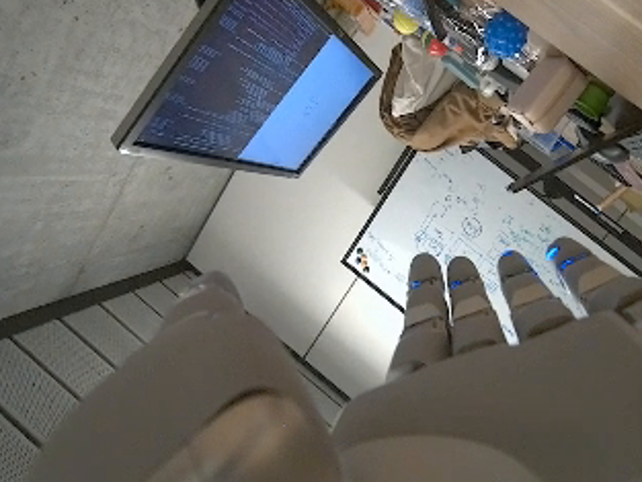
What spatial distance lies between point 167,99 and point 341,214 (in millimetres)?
1720

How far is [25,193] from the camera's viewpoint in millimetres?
1552

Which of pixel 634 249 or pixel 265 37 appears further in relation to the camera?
pixel 634 249

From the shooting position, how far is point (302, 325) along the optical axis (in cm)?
259.1

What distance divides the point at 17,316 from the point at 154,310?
0.552m

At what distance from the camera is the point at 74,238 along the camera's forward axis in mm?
1889

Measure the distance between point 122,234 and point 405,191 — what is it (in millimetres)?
1252

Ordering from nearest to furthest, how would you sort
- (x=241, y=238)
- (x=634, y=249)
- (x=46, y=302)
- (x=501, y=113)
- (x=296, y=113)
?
1. (x=296, y=113)
2. (x=501, y=113)
3. (x=634, y=249)
4. (x=46, y=302)
5. (x=241, y=238)

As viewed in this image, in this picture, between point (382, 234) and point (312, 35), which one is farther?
point (382, 234)

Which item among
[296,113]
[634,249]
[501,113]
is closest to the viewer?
[296,113]

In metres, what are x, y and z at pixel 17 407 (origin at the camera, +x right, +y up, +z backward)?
(-0.924, -0.474, -1.582)

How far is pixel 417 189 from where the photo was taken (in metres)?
2.022

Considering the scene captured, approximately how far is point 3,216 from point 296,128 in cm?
99.7

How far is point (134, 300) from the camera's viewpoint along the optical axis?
90.43 inches

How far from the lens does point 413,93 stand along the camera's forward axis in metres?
1.306

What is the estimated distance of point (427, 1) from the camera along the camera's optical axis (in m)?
0.673

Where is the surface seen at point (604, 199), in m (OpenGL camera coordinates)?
(1.112, 0.148, -1.635)

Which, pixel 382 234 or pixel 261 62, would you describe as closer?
pixel 261 62

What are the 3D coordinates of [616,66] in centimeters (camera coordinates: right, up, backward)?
(29.2, 15.9, -40.8)

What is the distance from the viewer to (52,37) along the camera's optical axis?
51.02 inches

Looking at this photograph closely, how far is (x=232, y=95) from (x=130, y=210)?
1350mm

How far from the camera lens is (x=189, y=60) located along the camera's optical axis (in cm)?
73.4

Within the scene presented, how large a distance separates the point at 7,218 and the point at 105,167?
34.4 cm
